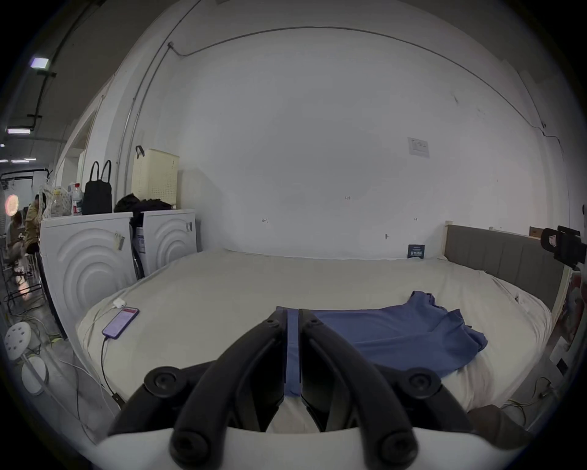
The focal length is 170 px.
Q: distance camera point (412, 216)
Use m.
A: 1.23 metres
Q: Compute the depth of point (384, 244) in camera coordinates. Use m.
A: 1.28 metres
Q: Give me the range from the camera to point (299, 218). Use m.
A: 1.34 metres
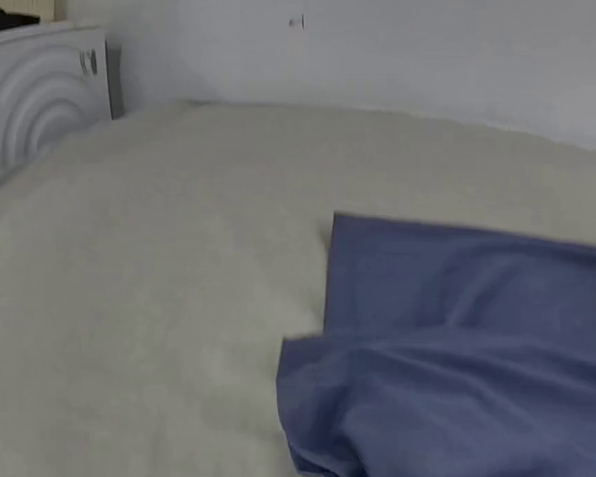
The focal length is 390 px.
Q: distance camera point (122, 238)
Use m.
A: 0.37 metres
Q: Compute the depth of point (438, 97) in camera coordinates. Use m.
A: 1.10 metres
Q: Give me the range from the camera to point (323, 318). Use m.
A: 0.25 metres
